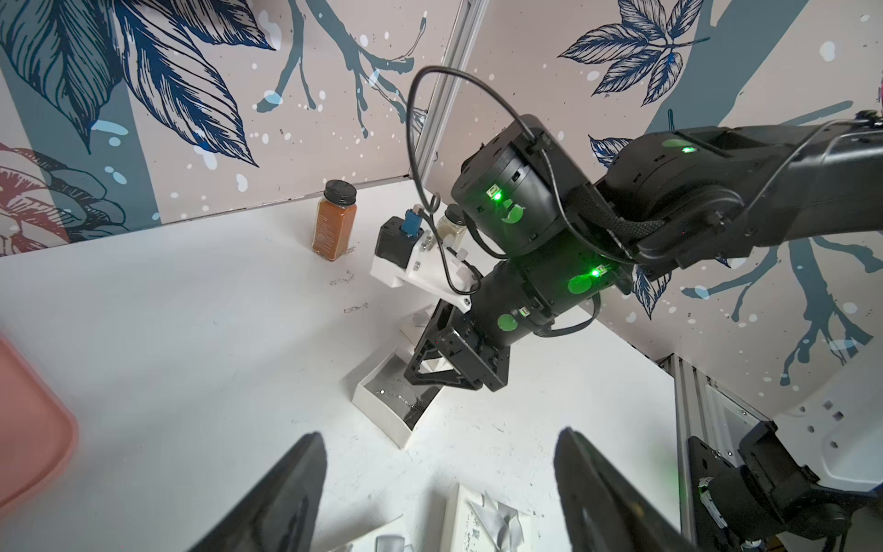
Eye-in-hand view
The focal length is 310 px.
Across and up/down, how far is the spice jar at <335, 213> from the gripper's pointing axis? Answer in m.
0.14m to the left, then 0.04m down.

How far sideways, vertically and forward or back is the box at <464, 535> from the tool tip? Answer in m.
0.02m to the right, then 0.20m down, then 0.07m forward.

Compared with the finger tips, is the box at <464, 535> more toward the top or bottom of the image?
Bottom.

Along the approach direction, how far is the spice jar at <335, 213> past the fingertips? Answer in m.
0.35m.

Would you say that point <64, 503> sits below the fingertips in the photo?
Yes.

